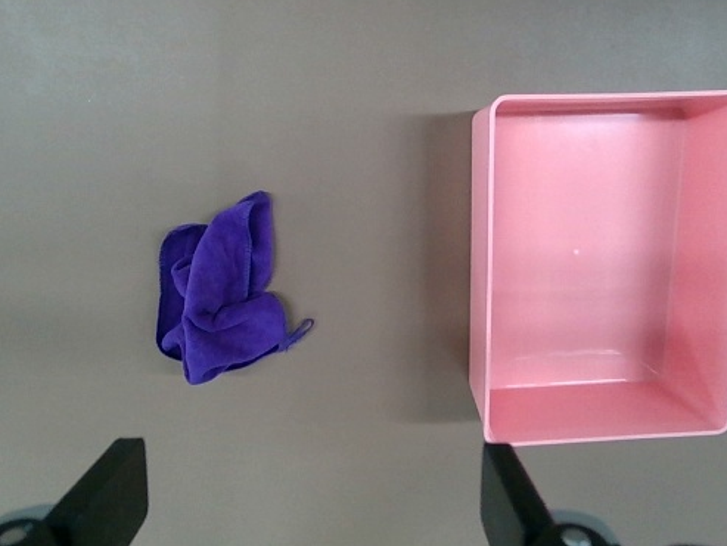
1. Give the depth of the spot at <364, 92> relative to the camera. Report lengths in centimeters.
55.5 centimeters
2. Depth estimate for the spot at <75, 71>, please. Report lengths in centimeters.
53.5 centimeters
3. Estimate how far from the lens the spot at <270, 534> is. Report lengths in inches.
26.4 inches
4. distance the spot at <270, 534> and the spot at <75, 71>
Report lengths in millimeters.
541 millimeters
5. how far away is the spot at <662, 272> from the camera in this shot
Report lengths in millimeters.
615 millimeters
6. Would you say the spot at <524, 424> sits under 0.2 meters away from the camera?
nope
